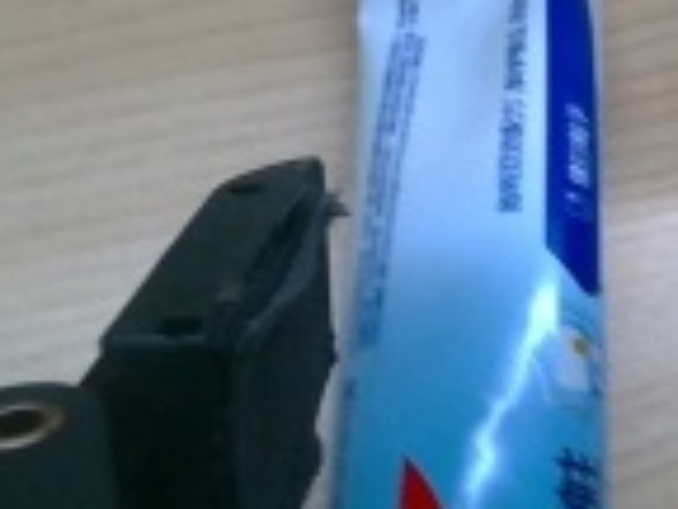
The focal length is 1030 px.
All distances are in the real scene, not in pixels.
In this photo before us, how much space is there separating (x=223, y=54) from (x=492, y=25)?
2.49 inches

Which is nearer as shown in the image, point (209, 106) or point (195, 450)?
point (195, 450)

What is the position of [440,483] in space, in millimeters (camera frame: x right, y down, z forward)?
(13, 29, 134)

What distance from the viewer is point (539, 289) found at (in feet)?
0.469

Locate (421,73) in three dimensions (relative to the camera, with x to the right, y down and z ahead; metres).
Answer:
(0.015, -0.032, 0.179)

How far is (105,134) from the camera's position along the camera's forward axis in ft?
0.679

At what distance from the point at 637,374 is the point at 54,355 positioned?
10.0cm

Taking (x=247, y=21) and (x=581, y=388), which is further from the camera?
(x=247, y=21)

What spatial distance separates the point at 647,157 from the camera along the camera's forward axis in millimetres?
191

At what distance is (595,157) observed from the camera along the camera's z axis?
0.517 ft

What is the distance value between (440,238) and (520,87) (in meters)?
0.030

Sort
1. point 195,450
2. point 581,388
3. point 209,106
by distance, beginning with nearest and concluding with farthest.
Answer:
point 195,450 < point 581,388 < point 209,106

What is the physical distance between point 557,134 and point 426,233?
0.084 ft

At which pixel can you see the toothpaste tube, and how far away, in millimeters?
[487, 299], 144 millimeters

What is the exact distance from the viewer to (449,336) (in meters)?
0.144

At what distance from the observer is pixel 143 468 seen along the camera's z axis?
7.7 cm

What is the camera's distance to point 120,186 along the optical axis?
20.1 cm

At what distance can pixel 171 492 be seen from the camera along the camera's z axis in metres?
0.078
